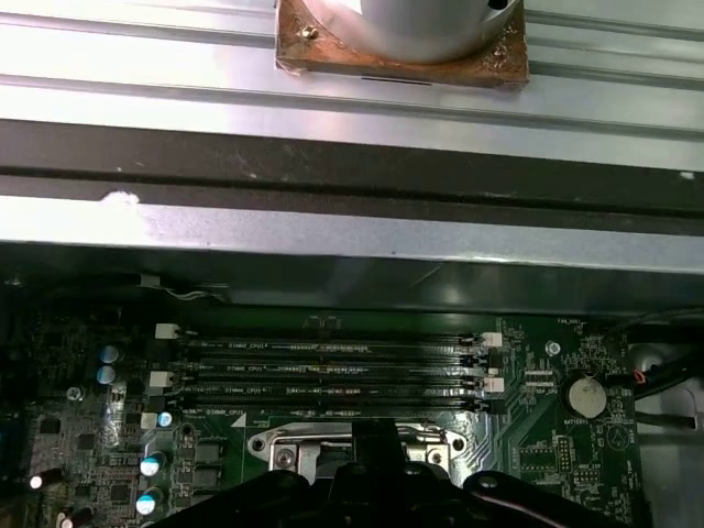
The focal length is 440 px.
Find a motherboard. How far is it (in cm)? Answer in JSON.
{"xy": [162, 407], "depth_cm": 18.0}
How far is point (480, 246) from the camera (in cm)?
7.0
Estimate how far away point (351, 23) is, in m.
0.247
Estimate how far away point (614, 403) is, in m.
0.222
